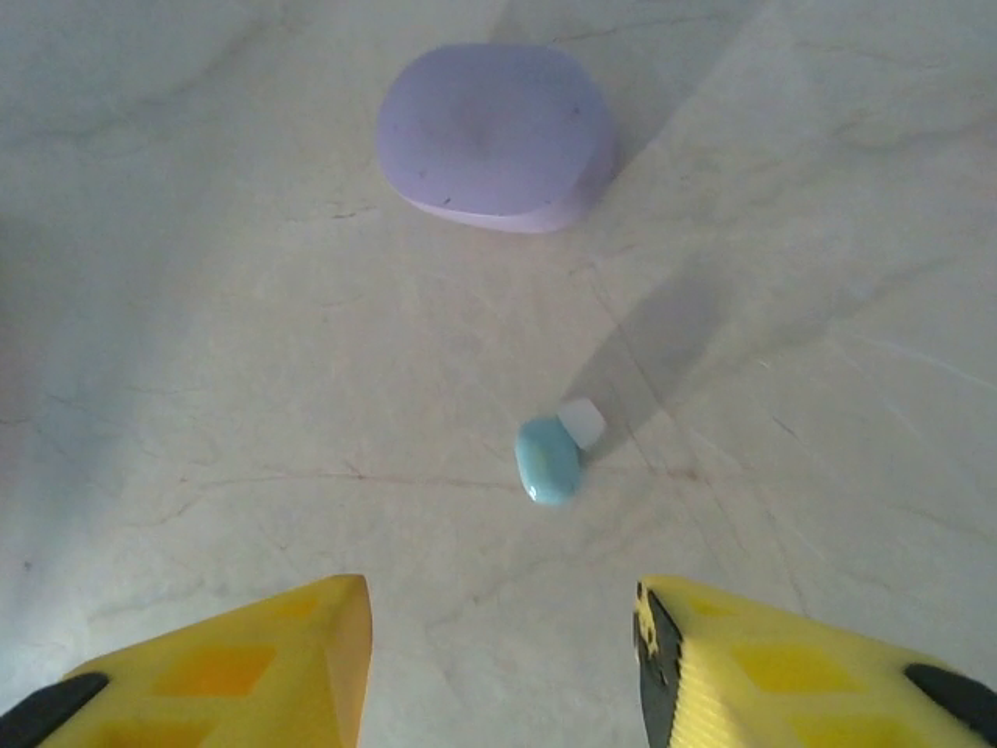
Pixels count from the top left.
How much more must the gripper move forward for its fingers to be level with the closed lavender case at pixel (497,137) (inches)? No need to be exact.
3

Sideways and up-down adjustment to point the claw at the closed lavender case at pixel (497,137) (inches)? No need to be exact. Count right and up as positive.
+0, +2

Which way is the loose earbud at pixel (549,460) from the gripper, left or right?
right

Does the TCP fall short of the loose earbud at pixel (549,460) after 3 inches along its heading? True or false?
false

